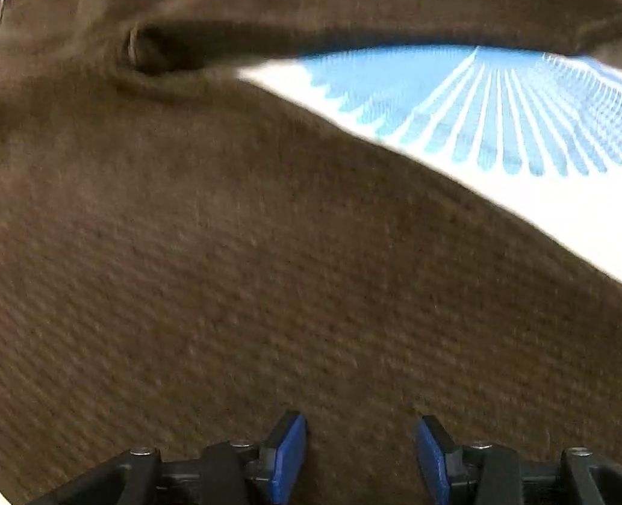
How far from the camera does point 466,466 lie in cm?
8.4

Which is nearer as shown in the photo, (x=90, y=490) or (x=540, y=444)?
(x=90, y=490)

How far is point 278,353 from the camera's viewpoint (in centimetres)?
18.2

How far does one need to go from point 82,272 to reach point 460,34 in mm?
282

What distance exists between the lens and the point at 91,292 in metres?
0.199

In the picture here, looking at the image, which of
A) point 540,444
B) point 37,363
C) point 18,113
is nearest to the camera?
point 540,444

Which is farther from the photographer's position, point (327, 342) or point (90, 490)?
point (327, 342)

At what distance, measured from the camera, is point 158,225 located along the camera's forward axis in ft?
0.697

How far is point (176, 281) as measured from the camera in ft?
0.651

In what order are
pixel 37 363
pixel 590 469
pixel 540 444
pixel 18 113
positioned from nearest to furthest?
1. pixel 590 469
2. pixel 540 444
3. pixel 37 363
4. pixel 18 113

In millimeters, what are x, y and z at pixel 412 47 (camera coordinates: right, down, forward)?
(67, -149, 294)

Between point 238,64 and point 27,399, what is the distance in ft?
0.777

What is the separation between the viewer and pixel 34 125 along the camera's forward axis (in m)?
0.247

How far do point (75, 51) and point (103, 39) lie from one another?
22 mm

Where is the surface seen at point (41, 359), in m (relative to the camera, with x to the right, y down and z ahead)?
(-0.131, 0.046, 0.186)

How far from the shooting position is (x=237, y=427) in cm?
16.9

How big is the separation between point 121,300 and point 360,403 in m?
0.117

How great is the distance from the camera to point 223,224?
210 mm

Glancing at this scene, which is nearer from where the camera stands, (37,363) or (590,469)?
(590,469)

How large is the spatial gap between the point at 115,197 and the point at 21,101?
0.121m

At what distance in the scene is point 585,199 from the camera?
22.9 cm

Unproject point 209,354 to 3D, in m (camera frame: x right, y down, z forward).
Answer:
(-0.043, 0.042, 0.183)

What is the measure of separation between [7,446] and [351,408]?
168mm
